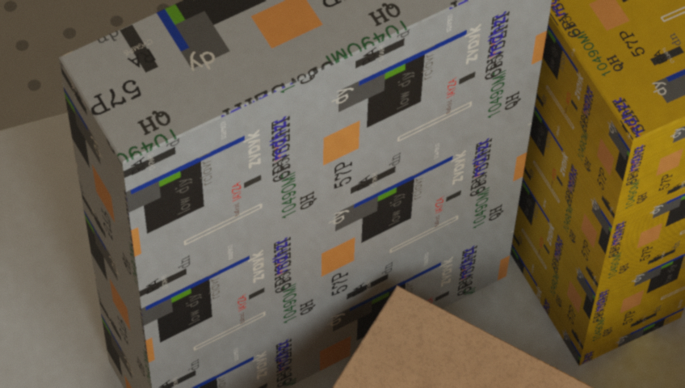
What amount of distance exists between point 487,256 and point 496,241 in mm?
14

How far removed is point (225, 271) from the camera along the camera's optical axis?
1.09 metres

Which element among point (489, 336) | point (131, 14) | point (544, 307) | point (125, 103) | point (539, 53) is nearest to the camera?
point (125, 103)

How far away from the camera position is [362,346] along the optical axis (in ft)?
3.77

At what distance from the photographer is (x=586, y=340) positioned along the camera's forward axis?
1218 millimetres

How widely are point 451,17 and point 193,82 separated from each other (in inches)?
4.46

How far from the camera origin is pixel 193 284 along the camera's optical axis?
108.0cm

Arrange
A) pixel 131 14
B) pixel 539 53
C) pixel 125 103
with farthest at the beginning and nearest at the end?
pixel 131 14 > pixel 539 53 > pixel 125 103

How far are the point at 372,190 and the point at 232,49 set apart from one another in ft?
0.46

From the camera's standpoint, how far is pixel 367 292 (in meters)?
1.19

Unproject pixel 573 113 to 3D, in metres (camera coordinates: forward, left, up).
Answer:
(1.096, -0.106, 0.037)

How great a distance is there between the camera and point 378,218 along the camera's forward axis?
3.696 ft

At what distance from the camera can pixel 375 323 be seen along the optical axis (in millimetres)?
1156

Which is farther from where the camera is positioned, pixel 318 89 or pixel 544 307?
pixel 544 307

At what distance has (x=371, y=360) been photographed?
114.7cm

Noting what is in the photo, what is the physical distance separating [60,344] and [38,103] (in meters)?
0.89

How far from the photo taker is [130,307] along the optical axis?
3.608 feet

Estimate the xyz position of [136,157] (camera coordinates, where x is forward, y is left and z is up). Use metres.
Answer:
(0.961, 0.082, 0.015)

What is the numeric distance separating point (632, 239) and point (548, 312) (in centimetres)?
13.0

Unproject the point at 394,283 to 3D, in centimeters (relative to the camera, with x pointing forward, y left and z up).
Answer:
(119.8, -2.6, -4.5)

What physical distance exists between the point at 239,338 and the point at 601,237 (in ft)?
0.59

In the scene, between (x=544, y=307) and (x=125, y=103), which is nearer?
(x=125, y=103)

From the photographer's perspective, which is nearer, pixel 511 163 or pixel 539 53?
pixel 539 53
